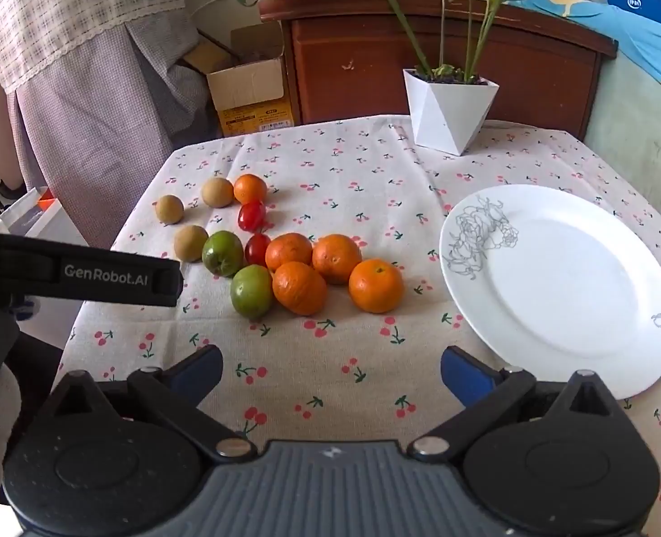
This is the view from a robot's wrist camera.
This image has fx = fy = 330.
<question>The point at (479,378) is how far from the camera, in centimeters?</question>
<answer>approximately 9.8 cm</answer>
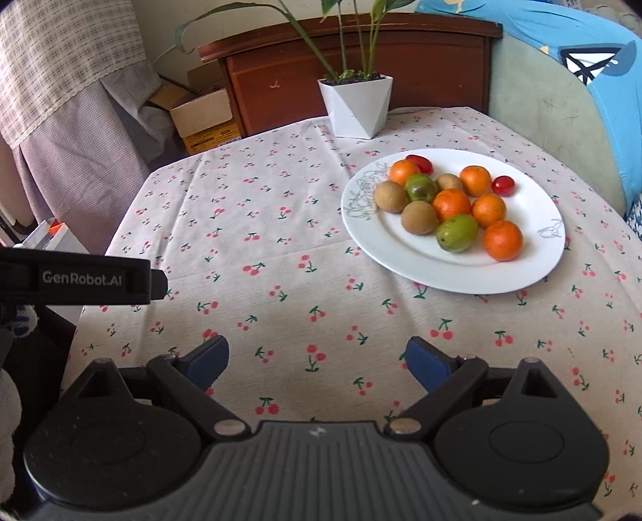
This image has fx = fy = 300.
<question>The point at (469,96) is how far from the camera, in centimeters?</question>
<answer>approximately 42.5 cm</answer>
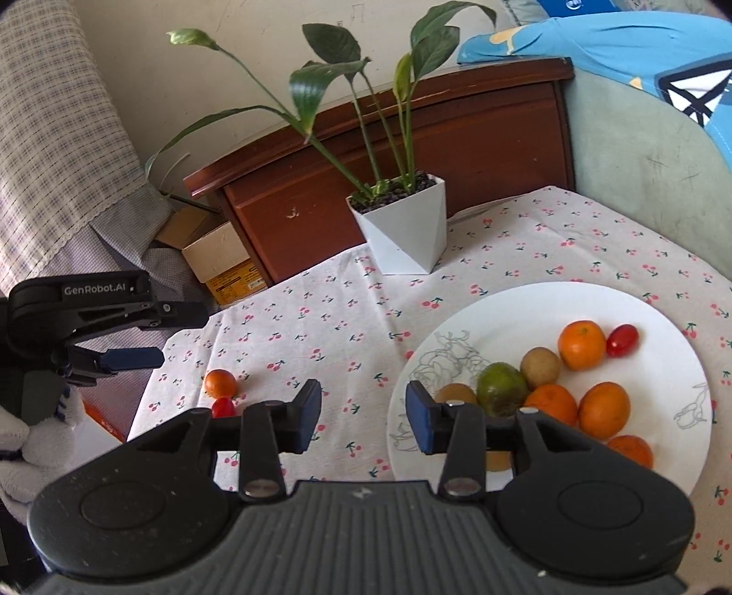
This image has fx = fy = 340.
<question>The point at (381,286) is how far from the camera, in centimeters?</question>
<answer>approximately 35.3 cm</answer>
